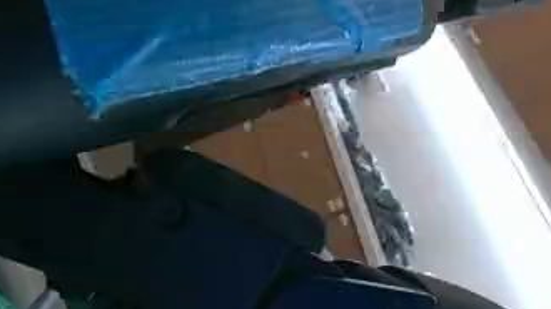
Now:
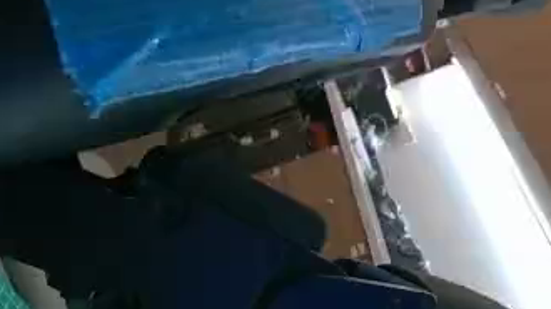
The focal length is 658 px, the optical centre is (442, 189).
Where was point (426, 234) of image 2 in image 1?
[403, 184]
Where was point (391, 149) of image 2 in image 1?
[363, 98]
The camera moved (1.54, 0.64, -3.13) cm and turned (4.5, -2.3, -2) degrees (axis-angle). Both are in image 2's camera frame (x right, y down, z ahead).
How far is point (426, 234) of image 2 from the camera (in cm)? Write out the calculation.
Same point in image 1: (403, 184)
Lens distortion: small
Corrected for the turn = (403, 184) rotated by (-4.5, 2.3, 2) degrees = (429, 235)
Disparity in x = 429 - 426 = 3 px, too small to triangulate
Depth ≈ 294.7 cm
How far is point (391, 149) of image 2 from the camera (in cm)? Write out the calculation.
Same point in image 1: (363, 98)
Lens distortion: small
Corrected for the turn = (363, 98) rotated by (-4.5, 2.3, 2) degrees = (392, 148)
Disparity in x = 392 - 391 = 1 px, too small to triangulate
Depth ≈ 339.1 cm
